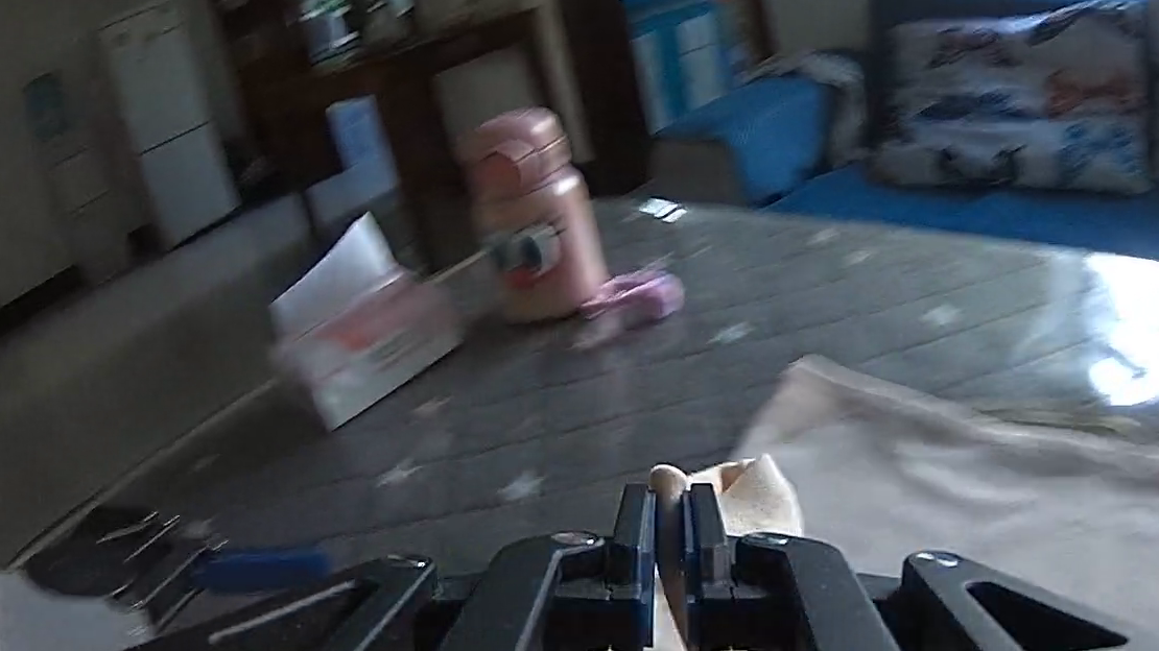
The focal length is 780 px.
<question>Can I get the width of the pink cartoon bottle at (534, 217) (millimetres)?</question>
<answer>88 millimetres.</answer>
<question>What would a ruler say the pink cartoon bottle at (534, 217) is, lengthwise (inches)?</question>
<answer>6.2 inches.</answer>
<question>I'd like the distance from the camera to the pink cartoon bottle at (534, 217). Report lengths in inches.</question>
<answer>21.8 inches.</answer>
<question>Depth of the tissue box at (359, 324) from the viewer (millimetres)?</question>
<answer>519 millimetres.</answer>
